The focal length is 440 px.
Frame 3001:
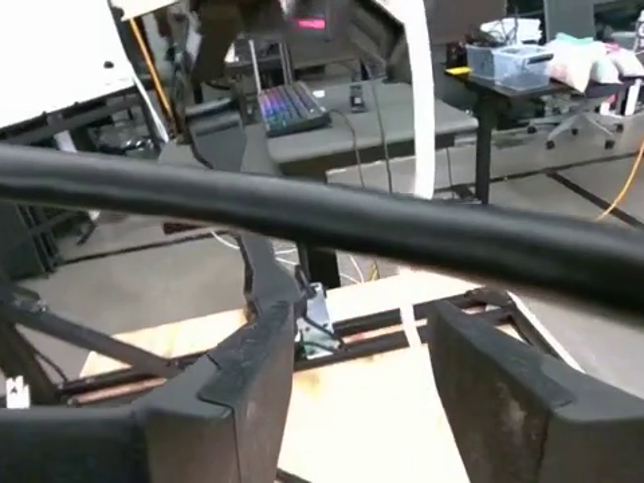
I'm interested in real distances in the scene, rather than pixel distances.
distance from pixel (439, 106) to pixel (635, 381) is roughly 1.24 m
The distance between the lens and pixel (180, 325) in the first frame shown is 0.81 m.
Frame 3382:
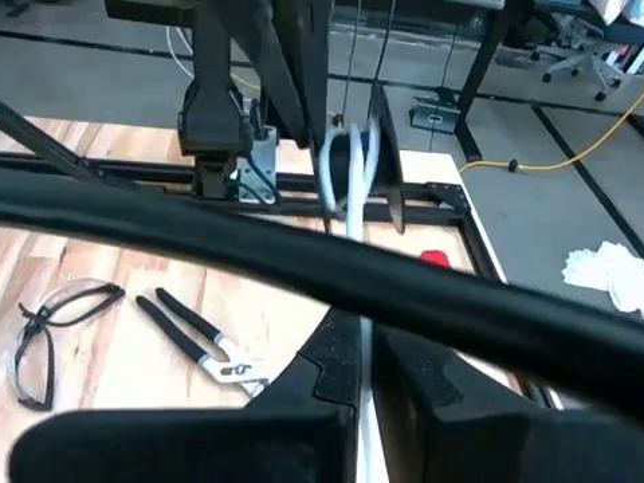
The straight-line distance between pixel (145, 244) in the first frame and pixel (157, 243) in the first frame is 0.08 m.
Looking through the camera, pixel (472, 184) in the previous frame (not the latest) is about 2.78 m away.
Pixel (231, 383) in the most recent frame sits 0.43 m from the camera.
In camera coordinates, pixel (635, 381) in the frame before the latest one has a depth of 1.50 m.
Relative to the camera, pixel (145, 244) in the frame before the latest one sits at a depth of 2.79 m.
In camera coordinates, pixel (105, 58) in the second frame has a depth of 2.32 m.
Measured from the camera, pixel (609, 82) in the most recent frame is 3.20 m away.
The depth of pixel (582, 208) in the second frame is 2.11 m.
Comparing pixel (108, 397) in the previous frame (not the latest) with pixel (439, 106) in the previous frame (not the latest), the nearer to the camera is pixel (108, 397) in the previous frame (not the latest).
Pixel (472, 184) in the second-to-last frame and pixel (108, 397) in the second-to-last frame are 2.56 m apart.
